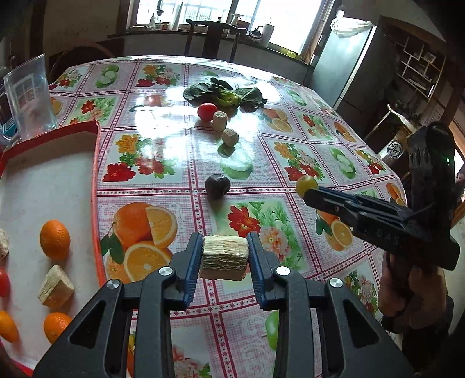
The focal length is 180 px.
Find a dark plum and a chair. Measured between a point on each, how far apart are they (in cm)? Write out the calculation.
Dark plum: pixel (217, 187), depth ≈ 18.6 cm
Chair: pixel (214, 38), depth ≈ 99.5 cm
Difference in the image plane ≈ 115.7 cm
Depth difference = 99.5 − 18.6 = 80.9 cm
Total distance = √(difference in the image plane² + depth difference²) = √(115.7² + 80.9²) = 141.2 cm
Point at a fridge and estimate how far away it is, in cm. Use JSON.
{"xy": [346, 64], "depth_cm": 93.3}
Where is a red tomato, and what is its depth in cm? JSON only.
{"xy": [207, 111], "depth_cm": 26.6}
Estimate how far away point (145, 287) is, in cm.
6.6
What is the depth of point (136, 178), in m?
0.187
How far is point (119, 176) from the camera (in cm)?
18.3
